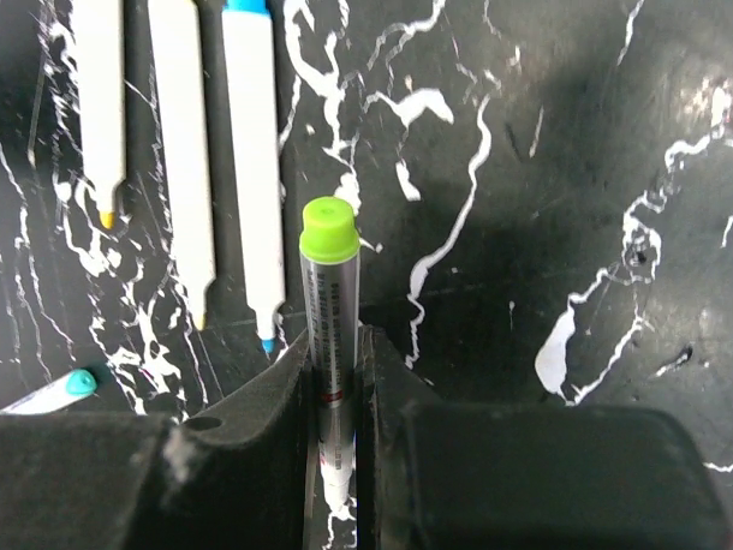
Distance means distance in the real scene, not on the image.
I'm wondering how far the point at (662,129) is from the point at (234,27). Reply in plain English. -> The direct distance between the point at (234,27) and the point at (662,129) works out to 11.1 centimetres.
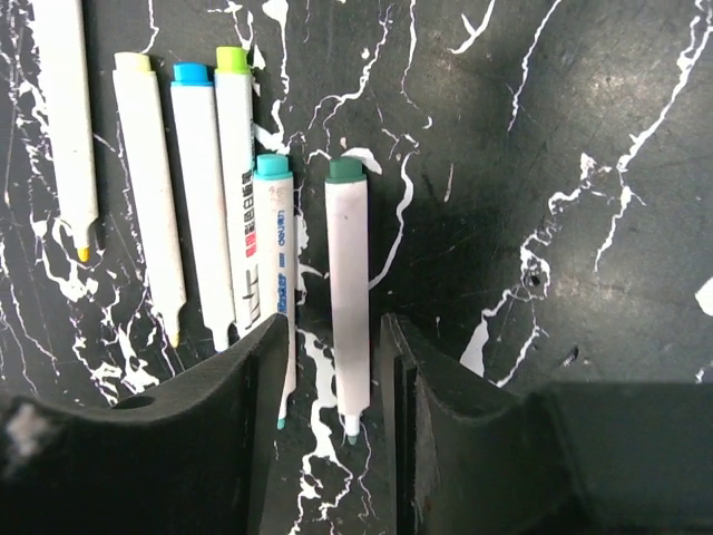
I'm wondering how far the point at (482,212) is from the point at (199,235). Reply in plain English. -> The direct distance between the point at (199,235) and the point at (482,212) works out to 9.8 centimetres.
